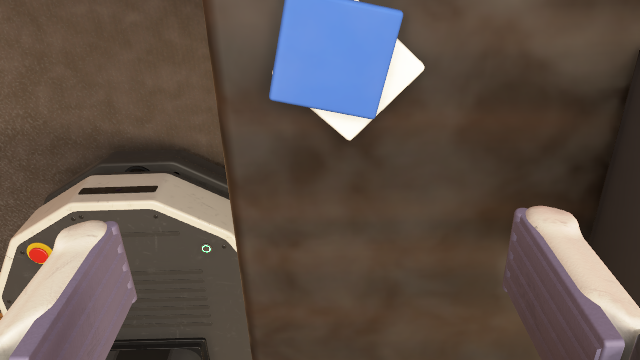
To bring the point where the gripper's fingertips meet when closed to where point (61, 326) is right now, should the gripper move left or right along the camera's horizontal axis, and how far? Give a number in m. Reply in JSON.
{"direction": "left", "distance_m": 0.049}

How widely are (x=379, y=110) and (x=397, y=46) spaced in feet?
0.10

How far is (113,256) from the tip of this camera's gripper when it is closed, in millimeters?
50

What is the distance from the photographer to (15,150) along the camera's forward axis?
3.741 feet

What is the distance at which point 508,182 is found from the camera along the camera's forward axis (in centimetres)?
27.2

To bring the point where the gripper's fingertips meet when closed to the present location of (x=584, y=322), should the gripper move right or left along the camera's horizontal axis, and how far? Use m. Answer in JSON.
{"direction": "right", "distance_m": 0.049}

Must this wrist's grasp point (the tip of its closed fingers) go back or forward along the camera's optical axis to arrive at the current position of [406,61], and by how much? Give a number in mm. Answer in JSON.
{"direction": "forward", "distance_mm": 100}

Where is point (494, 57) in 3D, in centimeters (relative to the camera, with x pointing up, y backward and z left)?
(5.6, -24.0, -7.9)

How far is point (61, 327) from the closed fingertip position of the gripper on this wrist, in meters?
0.06

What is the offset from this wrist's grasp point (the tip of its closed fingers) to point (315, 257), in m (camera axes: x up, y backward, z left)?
(-0.025, -0.161, 0.002)

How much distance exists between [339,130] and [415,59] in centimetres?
4.8

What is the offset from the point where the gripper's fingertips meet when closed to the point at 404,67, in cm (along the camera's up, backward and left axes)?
(6.9, -10.1, -3.9)

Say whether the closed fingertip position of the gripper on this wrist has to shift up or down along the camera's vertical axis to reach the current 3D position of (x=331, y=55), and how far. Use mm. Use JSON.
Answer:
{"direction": "up", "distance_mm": 72}

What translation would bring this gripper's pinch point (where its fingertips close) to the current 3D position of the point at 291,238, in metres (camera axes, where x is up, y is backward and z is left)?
(-0.014, -0.154, 0.015)

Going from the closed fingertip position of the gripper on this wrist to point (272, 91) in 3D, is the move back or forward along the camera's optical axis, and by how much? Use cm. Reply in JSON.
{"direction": "forward", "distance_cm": 10.1}

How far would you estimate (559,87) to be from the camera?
24.7 cm

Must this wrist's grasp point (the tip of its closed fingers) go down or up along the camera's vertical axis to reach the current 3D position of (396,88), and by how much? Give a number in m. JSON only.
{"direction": "up", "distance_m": 0.060}

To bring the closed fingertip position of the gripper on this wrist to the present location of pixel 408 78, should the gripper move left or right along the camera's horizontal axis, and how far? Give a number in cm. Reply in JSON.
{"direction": "right", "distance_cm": 4.1}

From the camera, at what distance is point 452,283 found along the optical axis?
1.002ft
